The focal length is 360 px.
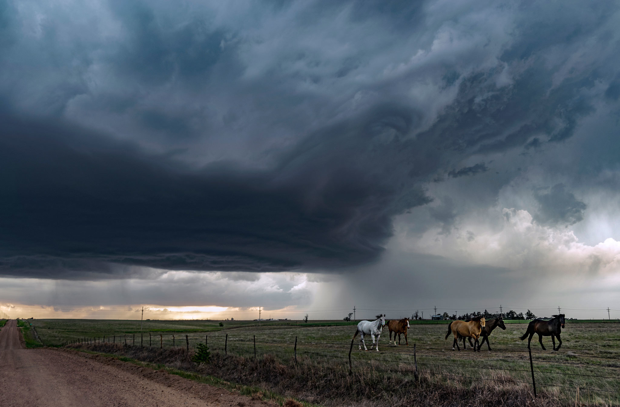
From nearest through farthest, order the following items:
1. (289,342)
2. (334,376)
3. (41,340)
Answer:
(334,376) < (289,342) < (41,340)

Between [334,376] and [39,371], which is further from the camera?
[39,371]

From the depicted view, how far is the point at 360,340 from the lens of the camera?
36.9 m

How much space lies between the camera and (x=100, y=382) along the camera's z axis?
19469 mm

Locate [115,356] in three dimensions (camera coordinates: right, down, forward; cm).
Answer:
(-1729, 1358, 3194)

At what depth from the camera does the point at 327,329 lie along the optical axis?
7994 centimetres

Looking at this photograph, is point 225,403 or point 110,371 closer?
point 225,403

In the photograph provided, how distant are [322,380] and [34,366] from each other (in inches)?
1005

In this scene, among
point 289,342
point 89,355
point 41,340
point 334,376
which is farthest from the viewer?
point 41,340

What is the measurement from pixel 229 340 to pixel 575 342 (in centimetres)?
4012

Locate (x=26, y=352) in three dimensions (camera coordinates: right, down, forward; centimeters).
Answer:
(-3431, 1810, 4359)

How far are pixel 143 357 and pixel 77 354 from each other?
1066 cm

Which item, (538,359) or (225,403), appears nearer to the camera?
(225,403)

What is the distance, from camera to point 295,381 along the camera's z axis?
1844 cm

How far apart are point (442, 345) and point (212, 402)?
2453cm

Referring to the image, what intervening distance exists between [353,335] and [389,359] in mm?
33364

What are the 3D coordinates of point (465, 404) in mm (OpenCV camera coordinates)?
(5582, 7212, 12922)

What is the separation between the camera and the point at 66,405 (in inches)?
571

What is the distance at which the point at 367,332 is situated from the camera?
3216 centimetres

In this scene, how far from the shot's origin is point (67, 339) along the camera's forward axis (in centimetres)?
7650

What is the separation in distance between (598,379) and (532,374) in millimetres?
6577

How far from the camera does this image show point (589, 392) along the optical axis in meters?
13.2

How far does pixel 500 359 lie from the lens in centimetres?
2277
